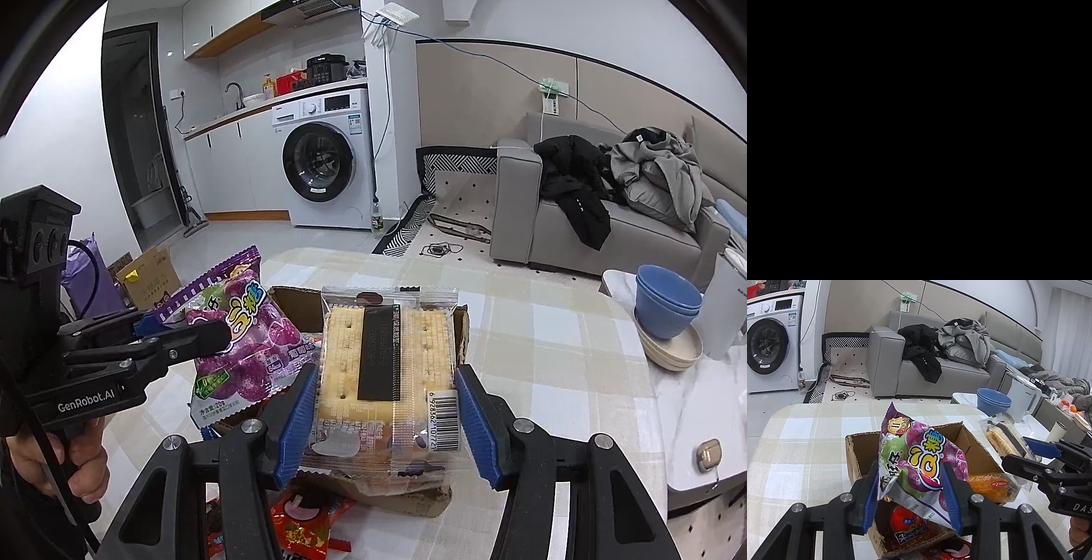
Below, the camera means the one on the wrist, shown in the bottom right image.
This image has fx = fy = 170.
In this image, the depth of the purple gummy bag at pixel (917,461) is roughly 13cm.
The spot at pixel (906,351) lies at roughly 153cm from the camera.
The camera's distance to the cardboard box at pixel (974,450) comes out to 34cm.
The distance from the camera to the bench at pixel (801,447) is 34cm.
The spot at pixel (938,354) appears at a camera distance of 201cm.
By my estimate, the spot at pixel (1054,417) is 122cm from the camera.
